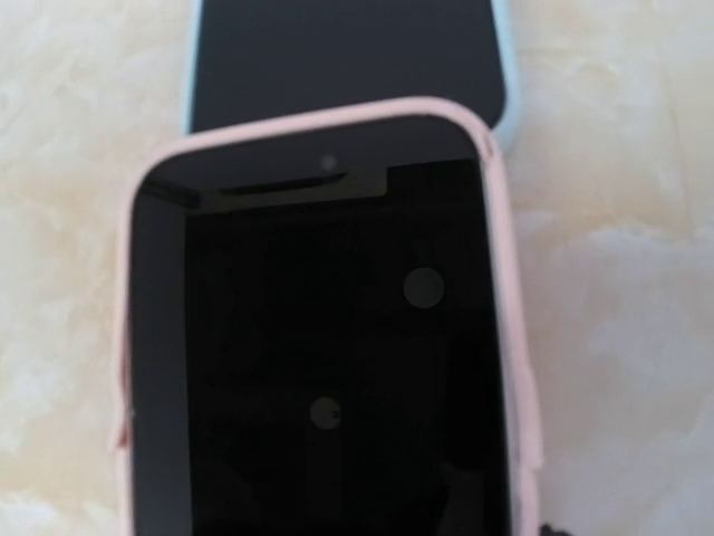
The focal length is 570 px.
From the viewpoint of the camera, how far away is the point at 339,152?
112mm

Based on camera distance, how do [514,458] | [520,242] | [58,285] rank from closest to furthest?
1. [514,458]
2. [520,242]
3. [58,285]

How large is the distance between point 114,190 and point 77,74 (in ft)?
0.144

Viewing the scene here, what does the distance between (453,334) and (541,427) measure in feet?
0.084

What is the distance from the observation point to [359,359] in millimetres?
106

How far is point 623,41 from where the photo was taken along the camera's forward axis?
0.121 metres

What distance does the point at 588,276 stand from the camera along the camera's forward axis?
109mm

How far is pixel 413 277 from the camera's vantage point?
106mm

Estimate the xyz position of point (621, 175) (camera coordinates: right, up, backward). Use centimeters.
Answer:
(5.7, 2.0, -11.3)

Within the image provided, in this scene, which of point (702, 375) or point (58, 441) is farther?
point (58, 441)

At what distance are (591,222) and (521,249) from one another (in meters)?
0.016

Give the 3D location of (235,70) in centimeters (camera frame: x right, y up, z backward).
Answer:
(-2.7, 4.5, -12.6)

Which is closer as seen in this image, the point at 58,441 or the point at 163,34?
the point at 58,441

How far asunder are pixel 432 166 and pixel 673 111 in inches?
2.28

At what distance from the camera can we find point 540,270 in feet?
0.366

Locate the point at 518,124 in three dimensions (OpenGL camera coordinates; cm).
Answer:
(3.7, 3.2, -12.0)

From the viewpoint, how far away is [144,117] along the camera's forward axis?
14.2 centimetres

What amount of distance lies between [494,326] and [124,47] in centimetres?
12.7

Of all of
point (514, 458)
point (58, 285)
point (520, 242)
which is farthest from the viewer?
point (58, 285)

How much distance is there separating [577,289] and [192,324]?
0.257 feet

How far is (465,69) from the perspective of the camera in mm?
113

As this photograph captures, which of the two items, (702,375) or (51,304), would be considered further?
(51,304)

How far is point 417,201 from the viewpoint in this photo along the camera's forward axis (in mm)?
109
